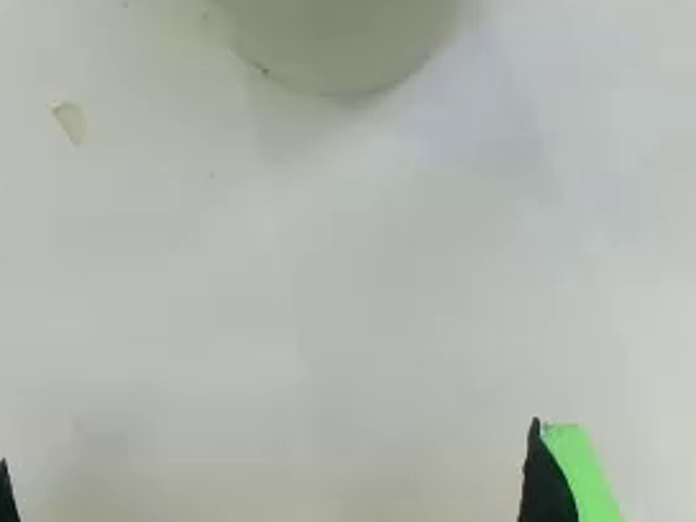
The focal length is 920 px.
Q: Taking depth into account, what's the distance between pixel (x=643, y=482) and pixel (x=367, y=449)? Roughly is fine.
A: ~8 cm.
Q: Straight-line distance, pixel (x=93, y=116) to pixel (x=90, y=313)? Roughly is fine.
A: ~6 cm.
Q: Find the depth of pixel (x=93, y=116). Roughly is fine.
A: ~25 cm.
